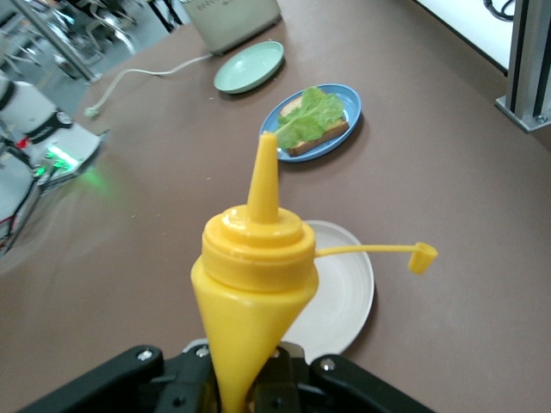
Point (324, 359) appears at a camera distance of 112 millimetres.
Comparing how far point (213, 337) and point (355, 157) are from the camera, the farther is point (355, 157).
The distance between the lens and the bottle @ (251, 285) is 101 millimetres.
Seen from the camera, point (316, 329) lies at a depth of 396 millimetres.
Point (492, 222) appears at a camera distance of 387 millimetres.
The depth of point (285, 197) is 554 millimetres.
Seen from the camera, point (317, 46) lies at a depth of 813 millimetres.
